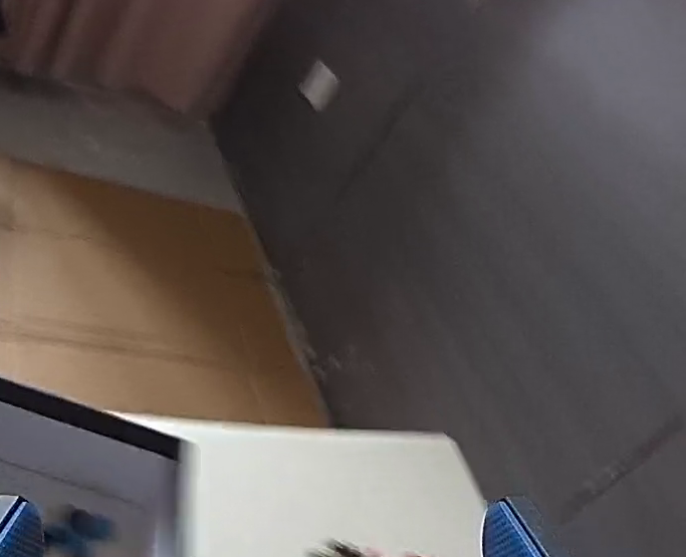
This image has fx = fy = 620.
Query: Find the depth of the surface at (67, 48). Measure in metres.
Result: 1.336 metres from the camera.
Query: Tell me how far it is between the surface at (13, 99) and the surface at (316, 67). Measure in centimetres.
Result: Somewhere around 72.4 centimetres.
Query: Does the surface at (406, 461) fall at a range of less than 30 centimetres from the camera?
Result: No.
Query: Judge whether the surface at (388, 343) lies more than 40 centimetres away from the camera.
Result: Yes.
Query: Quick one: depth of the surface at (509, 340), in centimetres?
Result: I'd say 84.5 centimetres.
